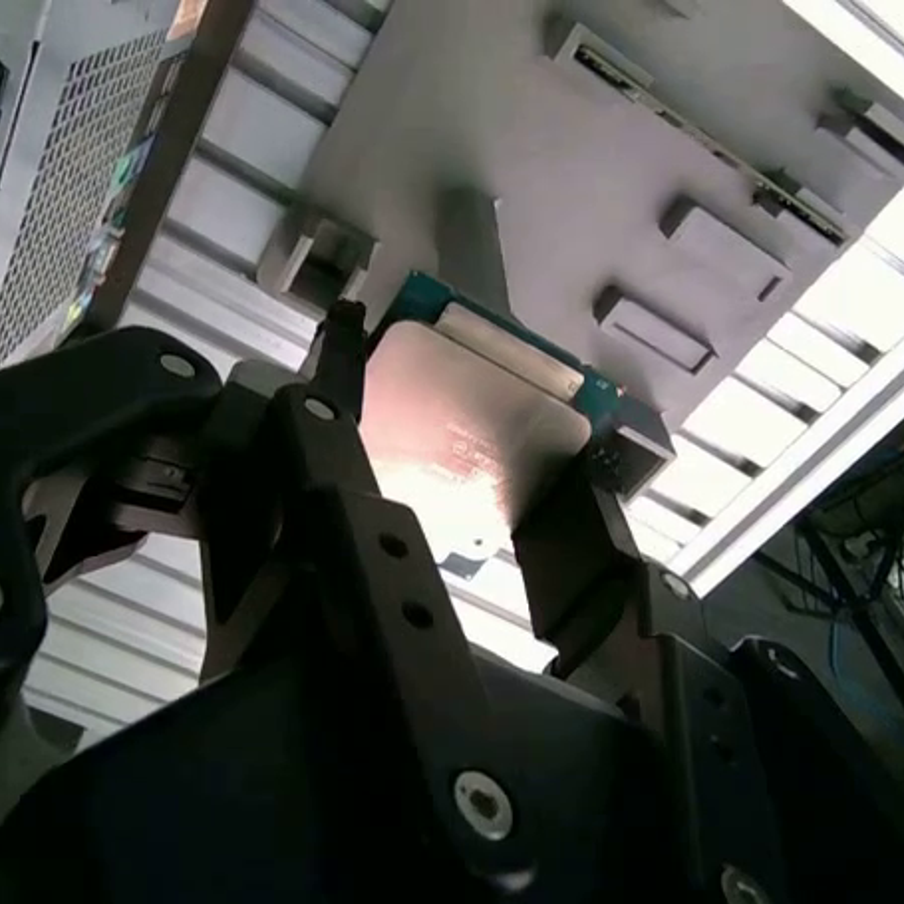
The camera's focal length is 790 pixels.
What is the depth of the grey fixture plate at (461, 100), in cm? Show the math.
Physical size ~ 22.0 cm
Edge pixels: (357, 79), (836, 256)
Size in the image = sqrt((836 - 357)**2 + (256 - 79)**2) = 511 px
Distance = focal length * physical size / size in the image = 790 * 22.0 / 511 = 34.0 cm
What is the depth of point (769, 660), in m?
0.108
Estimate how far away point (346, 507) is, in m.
0.088
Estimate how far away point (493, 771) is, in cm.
6.5
